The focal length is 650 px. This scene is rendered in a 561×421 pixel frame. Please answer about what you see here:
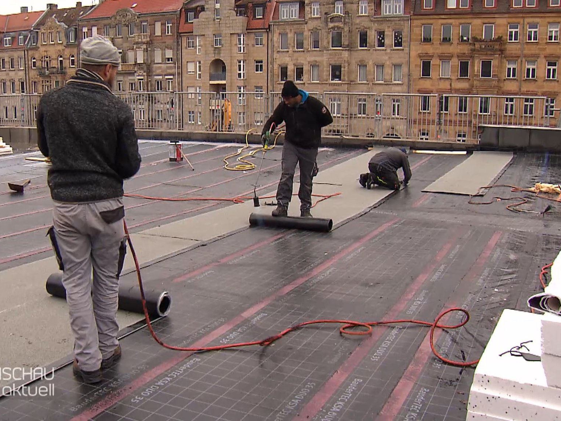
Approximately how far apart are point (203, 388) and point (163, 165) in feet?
34.9

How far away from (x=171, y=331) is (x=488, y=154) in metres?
12.2

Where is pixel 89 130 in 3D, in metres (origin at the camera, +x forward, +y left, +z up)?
(3.82, 1.13, 0.47)

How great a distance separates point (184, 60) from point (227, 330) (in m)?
58.4

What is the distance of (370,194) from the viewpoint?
34.4 feet

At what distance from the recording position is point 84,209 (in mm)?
3834

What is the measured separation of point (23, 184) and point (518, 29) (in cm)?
4672

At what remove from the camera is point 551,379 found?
121 inches

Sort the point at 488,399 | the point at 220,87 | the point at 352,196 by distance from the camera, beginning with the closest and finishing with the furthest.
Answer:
the point at 488,399 → the point at 352,196 → the point at 220,87

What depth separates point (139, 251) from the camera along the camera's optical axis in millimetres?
7097

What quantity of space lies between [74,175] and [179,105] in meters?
16.2

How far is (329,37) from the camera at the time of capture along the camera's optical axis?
177ft

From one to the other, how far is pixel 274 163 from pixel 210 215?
546 cm

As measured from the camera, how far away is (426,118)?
1818 centimetres

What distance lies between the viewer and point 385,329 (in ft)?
16.1

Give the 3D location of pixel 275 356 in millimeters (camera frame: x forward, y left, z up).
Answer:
(4383, 32, -984)

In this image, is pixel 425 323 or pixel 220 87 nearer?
pixel 425 323

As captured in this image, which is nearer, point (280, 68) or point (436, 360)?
point (436, 360)

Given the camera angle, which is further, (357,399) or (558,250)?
(558,250)

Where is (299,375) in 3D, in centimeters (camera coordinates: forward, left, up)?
(411, -12, -104)

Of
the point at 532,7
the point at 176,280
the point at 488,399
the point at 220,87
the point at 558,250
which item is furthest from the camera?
the point at 220,87

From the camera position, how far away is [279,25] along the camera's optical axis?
55.8 metres

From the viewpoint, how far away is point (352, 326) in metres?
4.93
